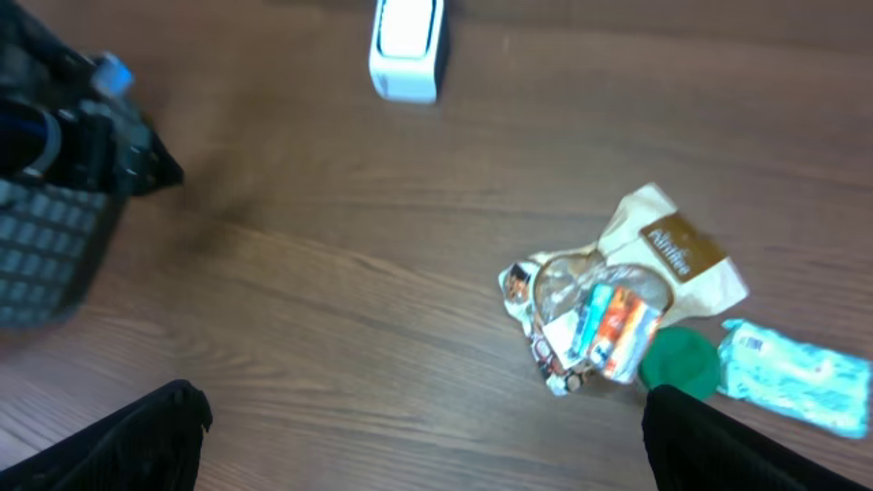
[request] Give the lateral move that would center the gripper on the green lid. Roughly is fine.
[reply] right: 21 cm
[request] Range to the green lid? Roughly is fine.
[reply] 38 cm
